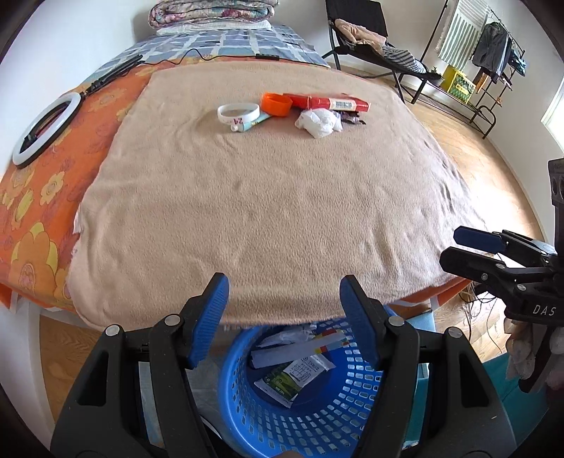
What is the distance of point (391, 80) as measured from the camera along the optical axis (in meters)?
1.558

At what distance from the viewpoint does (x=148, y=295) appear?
0.155 metres

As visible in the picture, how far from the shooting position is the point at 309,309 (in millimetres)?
179

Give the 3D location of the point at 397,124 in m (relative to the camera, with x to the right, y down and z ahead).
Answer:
(0.251, -0.213, 0.393)

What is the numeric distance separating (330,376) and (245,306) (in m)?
0.338

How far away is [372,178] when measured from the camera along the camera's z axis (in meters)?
0.271

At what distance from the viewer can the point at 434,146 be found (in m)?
0.397

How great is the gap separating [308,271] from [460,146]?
1.868 m

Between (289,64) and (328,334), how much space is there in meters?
0.606

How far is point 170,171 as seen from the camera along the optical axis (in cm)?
22.2

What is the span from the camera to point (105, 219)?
0.176 m

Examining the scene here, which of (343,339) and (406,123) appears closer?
(343,339)

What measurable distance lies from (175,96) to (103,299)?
343mm

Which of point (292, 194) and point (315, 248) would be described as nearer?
point (315, 248)

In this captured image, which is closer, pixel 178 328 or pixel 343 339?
pixel 178 328

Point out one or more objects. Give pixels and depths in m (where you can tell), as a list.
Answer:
- folding chair (359, 16)
- white tape ring (238, 112)
- ring light (46, 128)
- red carton (331, 103): 0.289 m
- clothes rack (486, 53)
- dark wrapper (350, 117): 0.317 m

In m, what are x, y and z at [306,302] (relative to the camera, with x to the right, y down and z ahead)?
(0.021, 0.069, 0.177)

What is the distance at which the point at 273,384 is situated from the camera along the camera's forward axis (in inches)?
13.63
